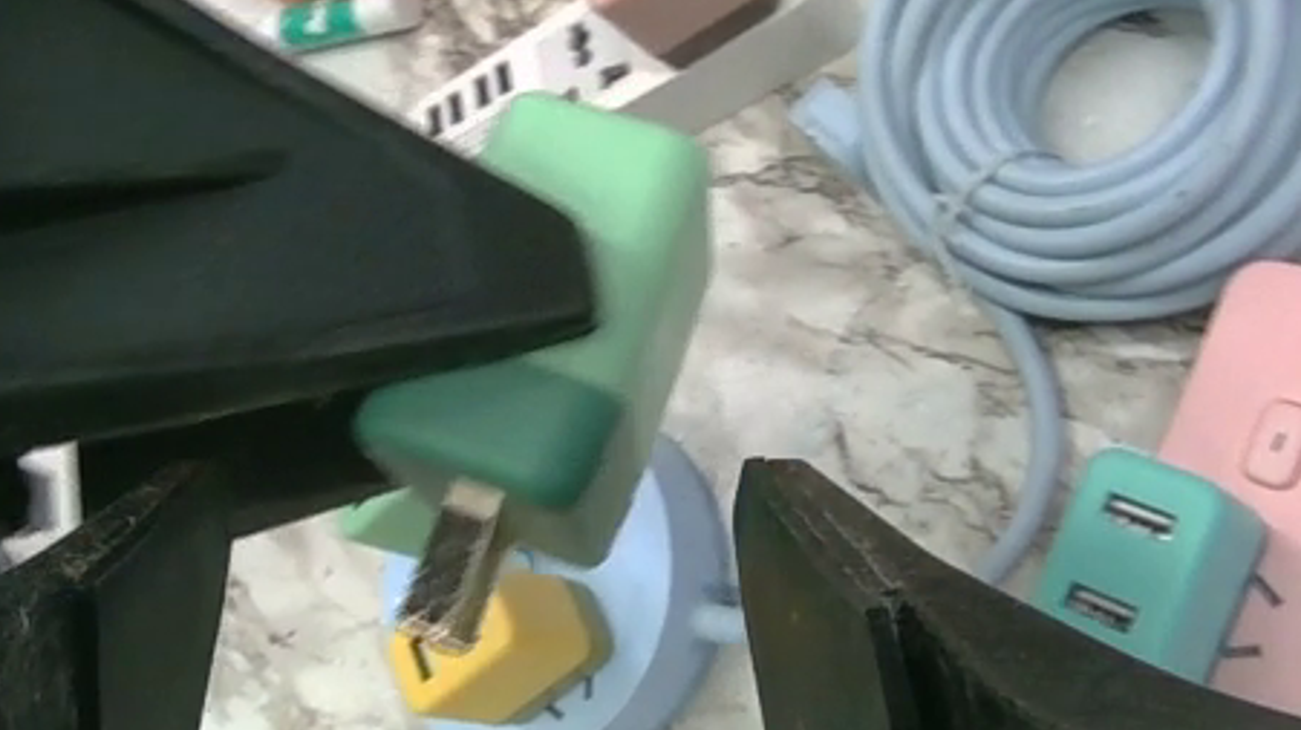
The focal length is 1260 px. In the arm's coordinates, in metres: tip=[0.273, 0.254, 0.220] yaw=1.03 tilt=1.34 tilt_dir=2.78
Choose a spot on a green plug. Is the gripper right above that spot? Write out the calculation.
Green plug: pixel (512, 442)
Spot straight below the gripper: (485, 482)
Gap right in the image ≈ 0.016 m
Gap up in the image ≈ -0.002 m
Image right, in the arm's axes = (cos(yaw), sin(yaw)) = (cos(1.03), sin(1.03)) = (0.515, 0.857)
Image up, in the arm's axes = (-sin(yaw), cos(yaw)) = (-0.857, 0.515)
Move = gap right × image right + gap up × image up = 0.016 × (0.515, 0.857) + (-0.002) × (-0.857, 0.515) = (0.010, 0.013) m
Target = tip + move = (0.273, 0.254) + (0.010, 0.013) = (0.283, 0.267) m
Distance to move = √(0.010² + 0.013²) = 0.016 m
Lined up (within 0.02 m)? 0.016 < 0.02, so yes
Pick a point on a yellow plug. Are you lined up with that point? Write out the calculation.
Yellow plug: pixel (537, 650)
Spot straight below the gripper: (485, 482)
Gap right in the image ≈ -0.104 m (measured parallel to the ground, though from here the point appears right of the landing spot)
Gap up in the image ≈ 0.008 m (measured parallel to the ground, though from here the point appears below the landing spot)
Image right, in the arm's axes = (cos(yaw), sin(yaw)) = (cos(1.03), sin(1.03)) = (0.515, 0.857)
Image up, in the arm's axes = (-sin(yaw), cos(yaw)) = (-0.857, 0.515)
Move = gap right × image right + gap up × image up = -0.104 × (0.515, 0.857) + 0.008 × (-0.857, 0.515) = (-0.060, -0.085) m
Target = tip + move = (0.273, 0.254) + (-0.060, -0.085) = (0.213, 0.169) m
Distance to move = √((-0.060)² + (-0.085)²) = 0.104 m
Lined up (within 0.02 m)? 0.104 ≥ 0.02, so no
